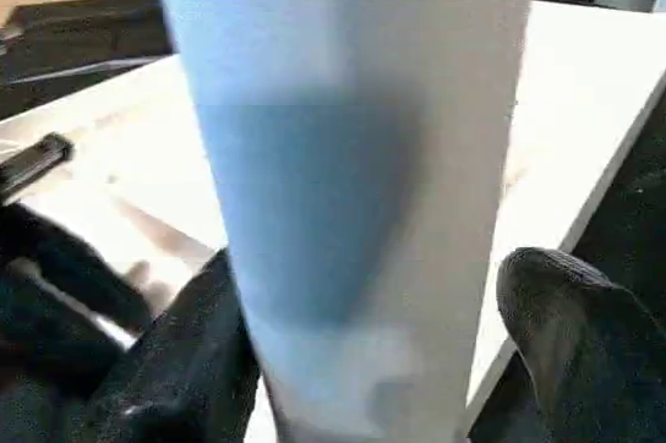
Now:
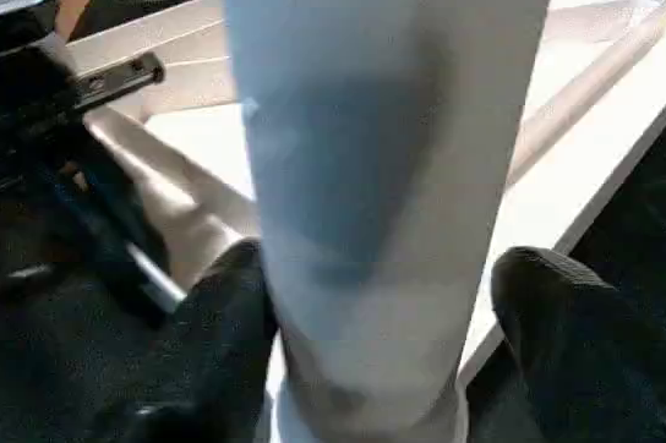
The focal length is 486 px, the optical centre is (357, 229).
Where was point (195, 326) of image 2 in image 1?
on the gripper
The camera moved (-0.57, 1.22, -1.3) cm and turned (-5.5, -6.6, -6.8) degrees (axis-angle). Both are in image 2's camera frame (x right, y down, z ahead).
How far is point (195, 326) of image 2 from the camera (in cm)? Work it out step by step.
Match in image 1: it moves with the camera, so can't triangulate
Estimated depth ≈ 7.3 cm
